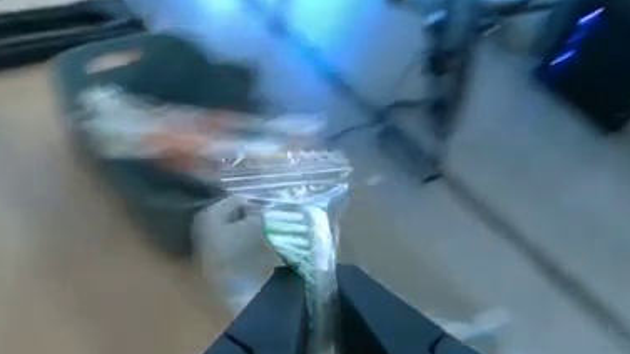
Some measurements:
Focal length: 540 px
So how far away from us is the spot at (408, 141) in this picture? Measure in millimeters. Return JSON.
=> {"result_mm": 2107}
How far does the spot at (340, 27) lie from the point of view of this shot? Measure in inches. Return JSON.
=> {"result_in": 103.5}
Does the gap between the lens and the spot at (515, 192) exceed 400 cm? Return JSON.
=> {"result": false}
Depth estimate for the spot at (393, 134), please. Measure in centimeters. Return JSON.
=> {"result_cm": 211.2}
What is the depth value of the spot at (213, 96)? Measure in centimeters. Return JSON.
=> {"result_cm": 50.0}
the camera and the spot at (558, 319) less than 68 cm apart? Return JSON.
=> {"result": false}
